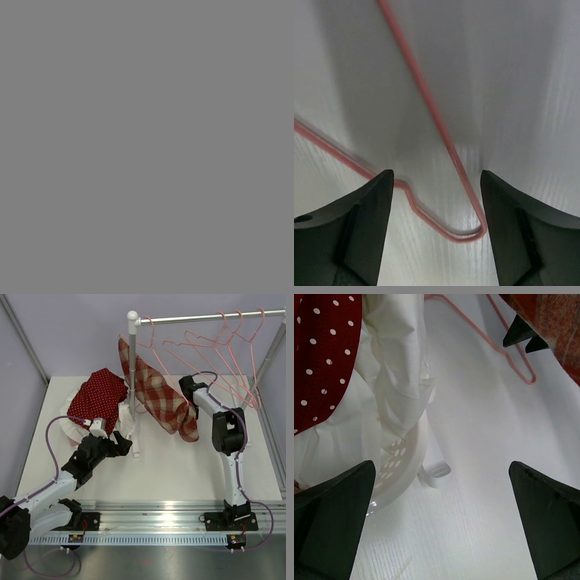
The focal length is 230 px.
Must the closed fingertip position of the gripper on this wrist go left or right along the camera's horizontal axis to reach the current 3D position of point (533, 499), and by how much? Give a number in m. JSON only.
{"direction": "right", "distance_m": 0.043}

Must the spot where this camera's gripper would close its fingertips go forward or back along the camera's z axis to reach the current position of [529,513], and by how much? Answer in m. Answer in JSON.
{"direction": "back", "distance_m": 0.032}

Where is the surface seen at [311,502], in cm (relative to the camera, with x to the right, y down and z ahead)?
(-4.5, 2.3, 8.4)

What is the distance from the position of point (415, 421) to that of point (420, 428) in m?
0.013

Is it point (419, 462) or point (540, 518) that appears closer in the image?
point (540, 518)

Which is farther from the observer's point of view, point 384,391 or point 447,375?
point 447,375

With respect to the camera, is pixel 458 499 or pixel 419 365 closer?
pixel 419 365

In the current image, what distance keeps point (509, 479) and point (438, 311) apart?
0.276 metres

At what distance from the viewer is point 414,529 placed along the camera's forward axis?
252mm

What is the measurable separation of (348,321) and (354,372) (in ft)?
0.094

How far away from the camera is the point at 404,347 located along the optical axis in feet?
0.470

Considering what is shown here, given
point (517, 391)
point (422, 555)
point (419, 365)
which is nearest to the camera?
point (419, 365)

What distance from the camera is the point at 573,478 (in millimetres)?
395

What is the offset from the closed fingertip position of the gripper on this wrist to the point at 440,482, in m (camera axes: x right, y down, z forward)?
(-0.001, 0.030, 0.105)

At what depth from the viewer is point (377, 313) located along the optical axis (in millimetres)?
142

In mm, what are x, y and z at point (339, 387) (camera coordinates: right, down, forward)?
(-58, -29, 140)

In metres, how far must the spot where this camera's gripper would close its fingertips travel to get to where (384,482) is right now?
0.050

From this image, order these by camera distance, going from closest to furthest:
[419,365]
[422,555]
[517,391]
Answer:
[419,365] < [422,555] < [517,391]

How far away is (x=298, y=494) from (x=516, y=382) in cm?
37.8

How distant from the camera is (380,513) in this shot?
0.241m

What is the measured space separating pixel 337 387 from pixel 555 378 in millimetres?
440

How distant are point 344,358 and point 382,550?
0.611 ft

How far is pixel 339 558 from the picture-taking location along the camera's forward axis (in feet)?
0.334

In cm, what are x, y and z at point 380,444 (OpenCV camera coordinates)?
(-4.2, 0.6, 17.6)

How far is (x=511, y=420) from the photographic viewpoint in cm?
36.4

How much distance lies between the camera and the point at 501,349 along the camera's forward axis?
0.398 meters

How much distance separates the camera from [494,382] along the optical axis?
371 mm
